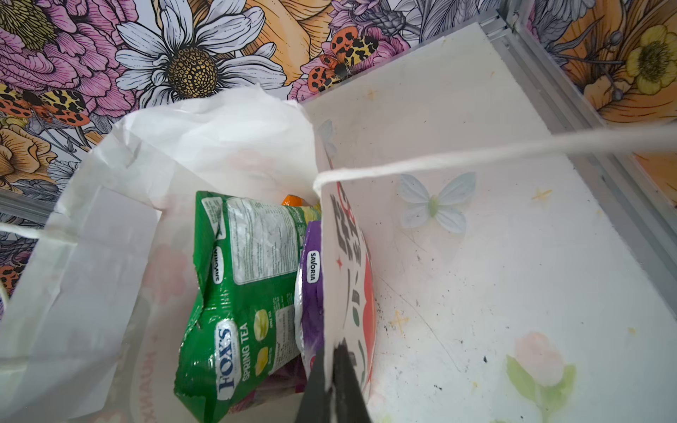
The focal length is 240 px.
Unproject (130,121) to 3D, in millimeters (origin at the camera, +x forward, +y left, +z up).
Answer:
(171, 145, 70)

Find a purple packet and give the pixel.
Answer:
(309, 289)

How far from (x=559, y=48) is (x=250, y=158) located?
51.4cm

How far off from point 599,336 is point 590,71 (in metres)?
0.34

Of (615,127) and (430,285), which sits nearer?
(430,285)

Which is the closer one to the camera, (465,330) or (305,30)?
(465,330)

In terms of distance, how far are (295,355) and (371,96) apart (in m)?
0.42

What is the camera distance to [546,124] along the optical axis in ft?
1.05

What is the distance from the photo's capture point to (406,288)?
31.3cm

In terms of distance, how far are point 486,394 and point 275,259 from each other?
0.27 meters

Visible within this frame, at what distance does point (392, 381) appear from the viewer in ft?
0.93

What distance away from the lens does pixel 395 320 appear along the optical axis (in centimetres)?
30.5

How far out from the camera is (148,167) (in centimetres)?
18.6

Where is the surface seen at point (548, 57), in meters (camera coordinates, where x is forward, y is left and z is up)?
(0.392, -0.356, 0.256)

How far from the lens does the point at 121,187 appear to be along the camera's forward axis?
7.10 inches

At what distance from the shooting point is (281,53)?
0.43m

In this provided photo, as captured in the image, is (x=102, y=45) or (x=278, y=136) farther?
(x=102, y=45)

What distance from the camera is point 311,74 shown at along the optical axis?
18.93 inches
